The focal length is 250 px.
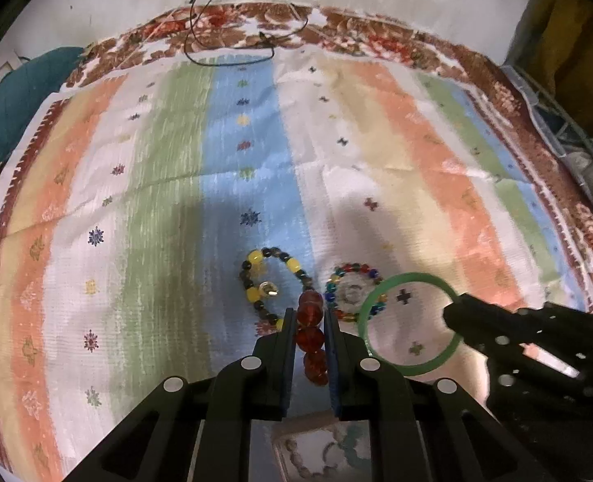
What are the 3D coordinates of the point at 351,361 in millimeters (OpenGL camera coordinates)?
(19, -41, -79)

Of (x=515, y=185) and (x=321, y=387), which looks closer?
(x=321, y=387)

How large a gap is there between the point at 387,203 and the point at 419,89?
1.414 ft

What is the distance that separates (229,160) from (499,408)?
1.110 feet

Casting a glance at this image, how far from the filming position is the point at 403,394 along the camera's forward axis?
0.06m

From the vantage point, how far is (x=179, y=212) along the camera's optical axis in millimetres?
257

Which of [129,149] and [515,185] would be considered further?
[515,185]

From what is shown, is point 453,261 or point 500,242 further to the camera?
point 500,242

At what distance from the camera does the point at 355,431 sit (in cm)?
17.2

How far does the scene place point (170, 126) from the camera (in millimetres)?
319

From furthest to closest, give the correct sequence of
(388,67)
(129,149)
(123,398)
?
(388,67)
(129,149)
(123,398)

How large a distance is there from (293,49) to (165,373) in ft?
2.19

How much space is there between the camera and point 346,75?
0.45 meters

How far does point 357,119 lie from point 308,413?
40.5 cm

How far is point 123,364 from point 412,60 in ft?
3.02

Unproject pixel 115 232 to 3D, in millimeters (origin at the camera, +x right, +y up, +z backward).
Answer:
(-206, 12, -232)

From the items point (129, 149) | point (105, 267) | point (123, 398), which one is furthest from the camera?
point (129, 149)

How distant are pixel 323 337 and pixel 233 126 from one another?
1.044 ft

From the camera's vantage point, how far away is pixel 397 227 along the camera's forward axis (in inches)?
10.97

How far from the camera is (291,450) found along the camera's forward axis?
0.16 metres

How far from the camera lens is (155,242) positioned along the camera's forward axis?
9.31 inches

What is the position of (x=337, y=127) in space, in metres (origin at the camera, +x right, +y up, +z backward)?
(0.059, 0.172, -0.351)

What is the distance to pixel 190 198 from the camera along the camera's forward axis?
267mm
